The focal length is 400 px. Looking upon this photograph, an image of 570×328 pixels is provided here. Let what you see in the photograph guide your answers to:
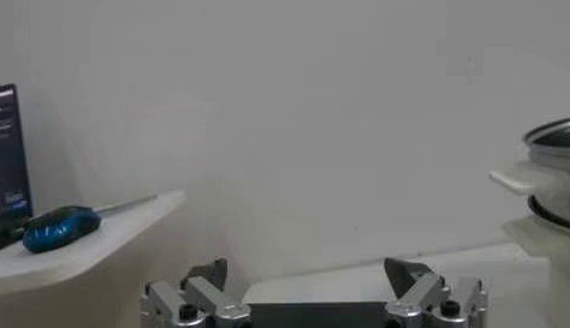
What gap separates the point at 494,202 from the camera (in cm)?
67.8

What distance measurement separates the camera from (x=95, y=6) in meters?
0.720

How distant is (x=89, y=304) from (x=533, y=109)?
926mm

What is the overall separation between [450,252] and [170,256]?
20.74 inches

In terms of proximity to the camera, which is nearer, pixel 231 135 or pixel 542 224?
pixel 542 224

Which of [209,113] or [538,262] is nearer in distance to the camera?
[538,262]

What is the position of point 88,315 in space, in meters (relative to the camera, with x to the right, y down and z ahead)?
(-0.419, 0.322, 0.829)

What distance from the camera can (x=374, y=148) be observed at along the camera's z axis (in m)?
0.691

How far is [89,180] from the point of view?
775mm

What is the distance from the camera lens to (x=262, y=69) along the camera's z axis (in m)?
0.695

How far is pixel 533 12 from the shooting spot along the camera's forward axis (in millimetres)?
625

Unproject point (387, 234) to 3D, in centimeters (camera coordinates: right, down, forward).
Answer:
(18.6, 12.8, 71.1)

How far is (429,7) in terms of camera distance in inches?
25.34

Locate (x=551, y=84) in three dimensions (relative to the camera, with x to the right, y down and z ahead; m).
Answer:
(0.433, -0.129, 0.638)

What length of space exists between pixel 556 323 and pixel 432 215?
0.291 metres

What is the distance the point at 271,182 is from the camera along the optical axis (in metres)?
0.725

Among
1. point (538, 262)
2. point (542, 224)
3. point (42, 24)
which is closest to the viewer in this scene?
point (542, 224)

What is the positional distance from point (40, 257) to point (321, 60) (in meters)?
0.501

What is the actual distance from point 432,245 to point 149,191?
0.536 m

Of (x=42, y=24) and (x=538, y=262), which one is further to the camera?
(x=42, y=24)

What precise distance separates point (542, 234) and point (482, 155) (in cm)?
32.3

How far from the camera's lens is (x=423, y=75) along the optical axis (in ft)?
2.169

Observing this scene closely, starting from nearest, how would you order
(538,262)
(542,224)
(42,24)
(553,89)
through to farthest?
(542,224) → (538,262) → (553,89) → (42,24)
